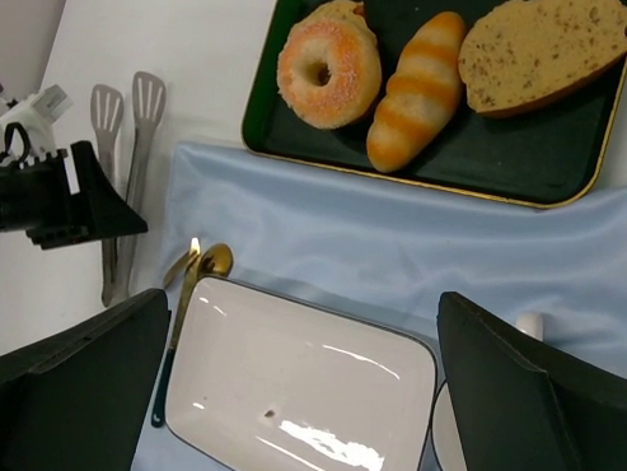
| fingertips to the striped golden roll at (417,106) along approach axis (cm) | 24 |
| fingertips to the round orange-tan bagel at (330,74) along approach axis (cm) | 30 |
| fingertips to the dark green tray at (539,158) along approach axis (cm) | 19 |
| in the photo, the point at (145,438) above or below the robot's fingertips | below |
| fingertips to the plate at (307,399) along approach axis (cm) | 8 |
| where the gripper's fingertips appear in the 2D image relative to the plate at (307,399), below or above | above |
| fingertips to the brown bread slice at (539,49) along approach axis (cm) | 24 |
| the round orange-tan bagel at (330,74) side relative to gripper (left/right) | right |
